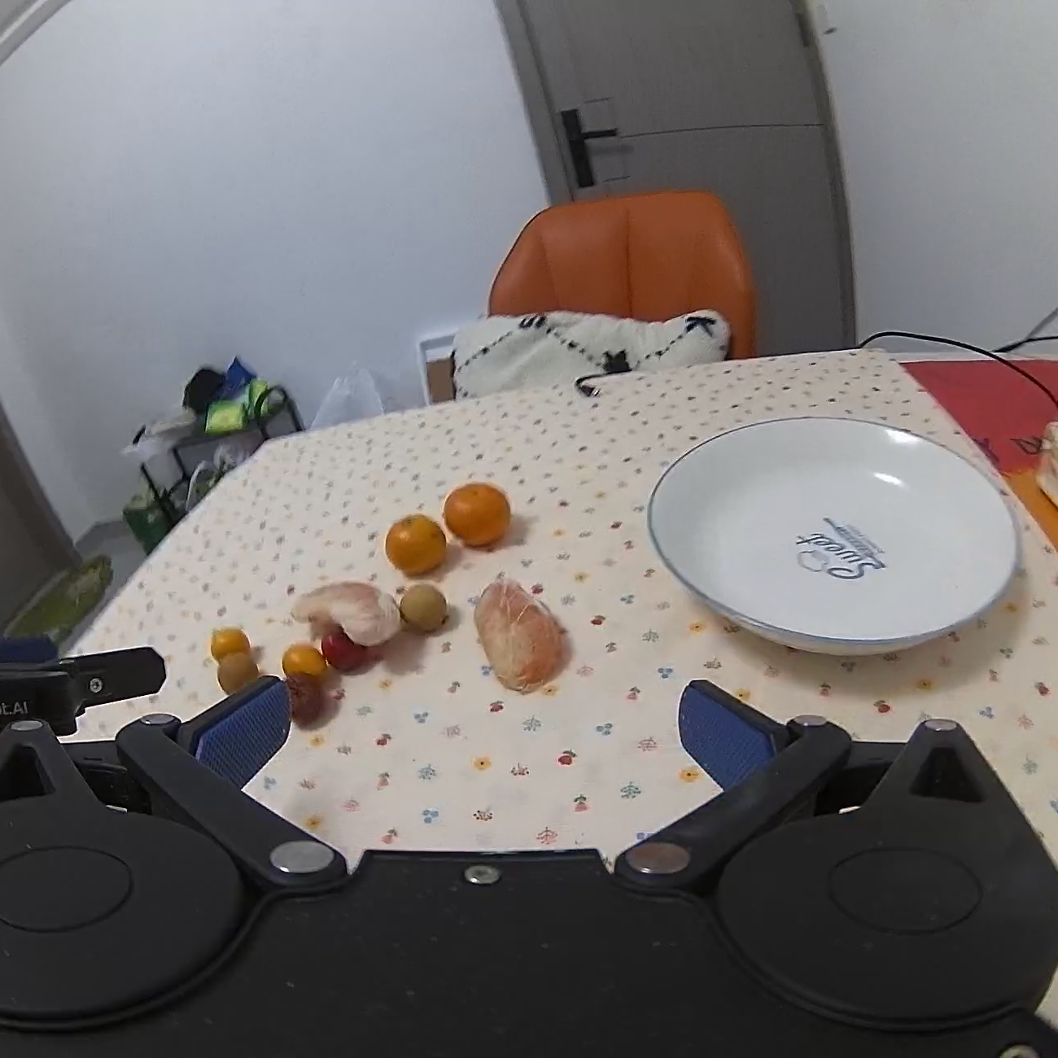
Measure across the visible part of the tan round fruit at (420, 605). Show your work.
True size ≈ 2.8 cm
Edges: (402, 596), (446, 619)
Size in pixels = √((446 − 402)² + (619 − 596)²) = 50 px
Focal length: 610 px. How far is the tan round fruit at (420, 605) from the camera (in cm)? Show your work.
Depth = focal length × true size / size in pixels = 610 × 2.8 / 50 = 34.2 cm
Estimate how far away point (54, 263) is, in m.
1.840
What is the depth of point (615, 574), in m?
0.345
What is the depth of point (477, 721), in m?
0.279
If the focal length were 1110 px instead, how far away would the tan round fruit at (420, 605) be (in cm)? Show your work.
Depth = focal length × true size / size in pixels = 1110 × 2.8 / 50 = 62.2 cm
